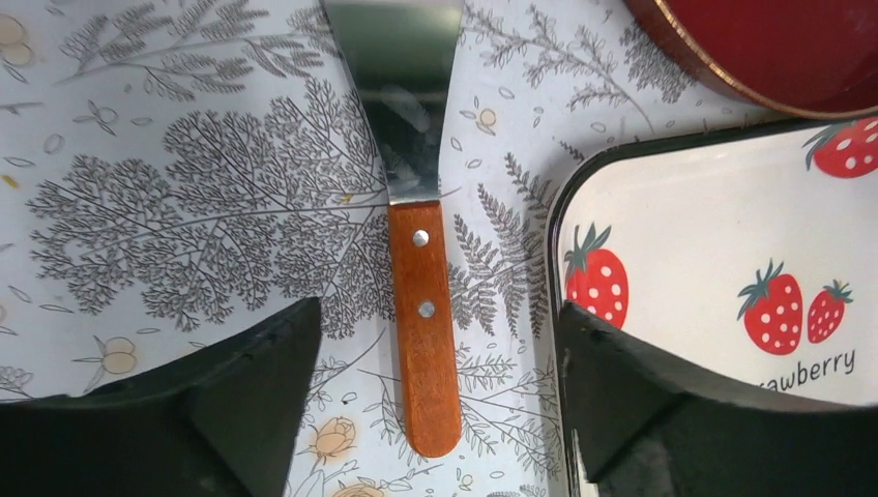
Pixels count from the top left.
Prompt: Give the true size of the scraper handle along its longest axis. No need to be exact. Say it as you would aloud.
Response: twelve centimetres

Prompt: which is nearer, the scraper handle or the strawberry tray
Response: the scraper handle

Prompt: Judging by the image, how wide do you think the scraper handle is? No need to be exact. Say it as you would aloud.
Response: two centimetres

